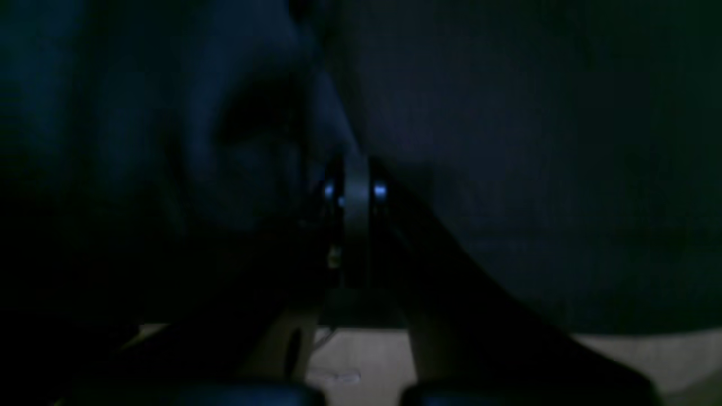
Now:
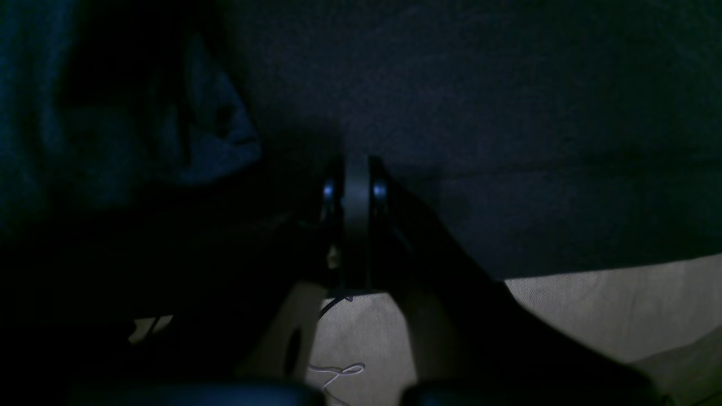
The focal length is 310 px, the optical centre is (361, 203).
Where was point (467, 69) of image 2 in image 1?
[565, 142]
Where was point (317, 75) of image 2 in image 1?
[423, 131]
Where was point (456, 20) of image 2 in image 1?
[563, 98]
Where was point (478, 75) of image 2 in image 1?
[574, 148]
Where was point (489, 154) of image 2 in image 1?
[571, 218]
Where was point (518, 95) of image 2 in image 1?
[608, 169]
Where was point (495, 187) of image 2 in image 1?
[571, 249]
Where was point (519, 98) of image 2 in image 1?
[608, 173]
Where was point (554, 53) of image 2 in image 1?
[648, 137]
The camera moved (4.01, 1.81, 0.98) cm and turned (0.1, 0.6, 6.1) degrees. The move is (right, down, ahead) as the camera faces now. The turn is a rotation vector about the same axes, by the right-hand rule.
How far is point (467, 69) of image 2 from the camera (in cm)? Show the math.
In image 1: (565, 142)
Lens distortion: small
Without the rotation = (565, 142) rotated by (-0.1, -0.6, -6.1) degrees = (553, 122)
Parallax in x = 553 - 467 = 86 px
Pixels from centre = 553 - 361 = 192 px
Depth = (focal length · move right - pixels from centre · move ahead) / parallax = (310 · 4.01 - 192 · 0.98) / 86 = (1243.1 - 188.16) / 86 = 1054.94 / 86 = 12.3 cm
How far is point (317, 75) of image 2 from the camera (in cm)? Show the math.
In image 1: (423, 131)
Lens distortion: small
Without the rotation = (423, 131) rotated by (-0.1, -0.6, -6.1) degrees = (412, 126)
Parallax in x = 412 - 317 = 95 px
Pixels from centre = 412 - 361 = 51 px
Depth = (focal length · move right - pixels from centre · move ahead) / parallax = (310 · 4.01 - 51 · 0.98) / 95 = (1243.1 - 49.98) / 95 = 1193.12 / 95 = 12.6 cm
